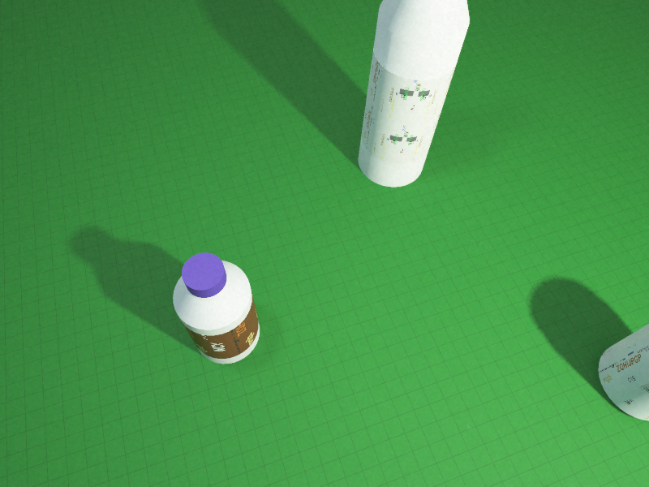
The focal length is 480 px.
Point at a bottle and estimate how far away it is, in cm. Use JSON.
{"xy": [217, 308], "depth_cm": 35.1}
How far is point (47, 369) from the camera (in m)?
0.423
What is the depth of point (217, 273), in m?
0.339
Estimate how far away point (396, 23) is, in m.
0.382
